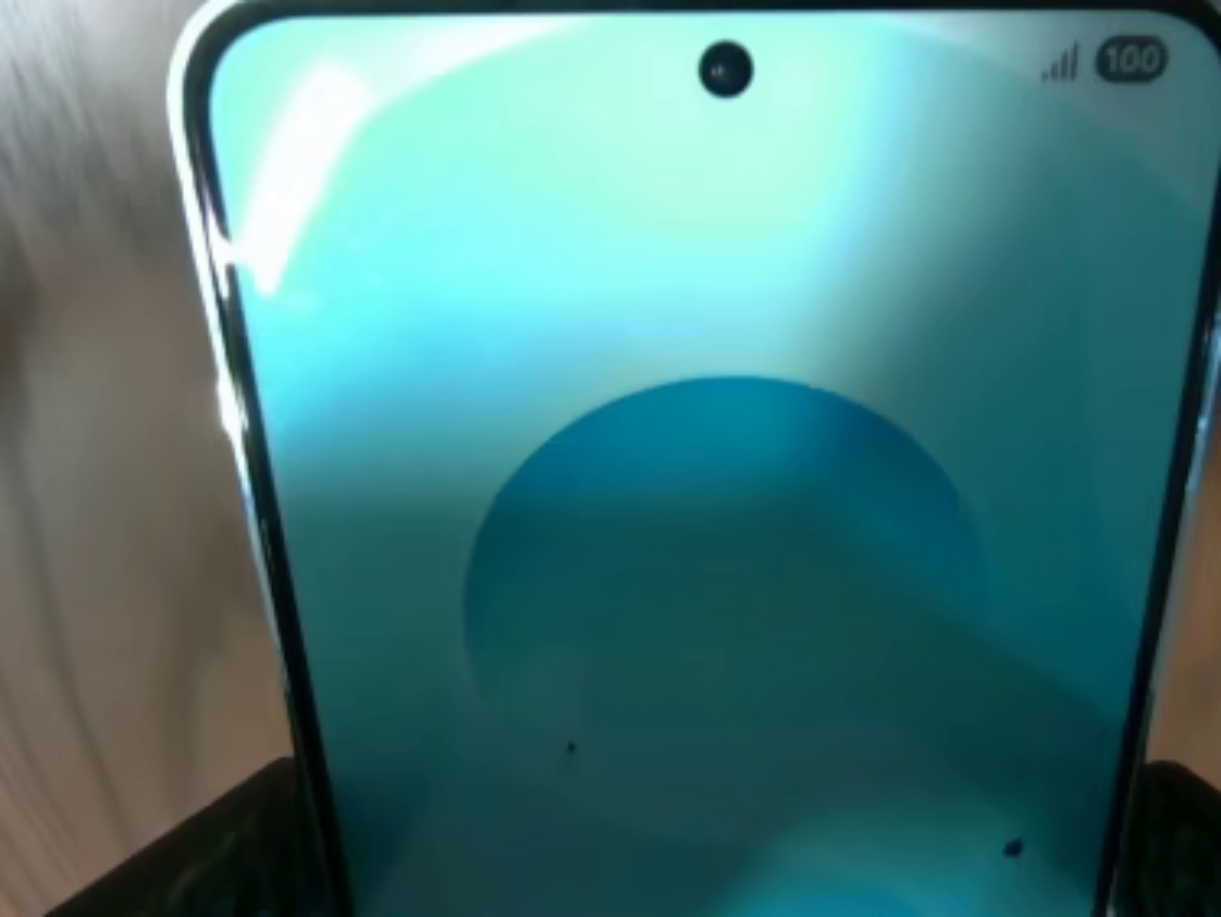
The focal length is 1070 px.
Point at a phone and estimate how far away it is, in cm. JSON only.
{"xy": [716, 269], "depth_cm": 7.3}
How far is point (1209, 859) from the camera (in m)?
0.078
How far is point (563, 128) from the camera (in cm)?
7.0
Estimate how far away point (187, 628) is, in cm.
22.5
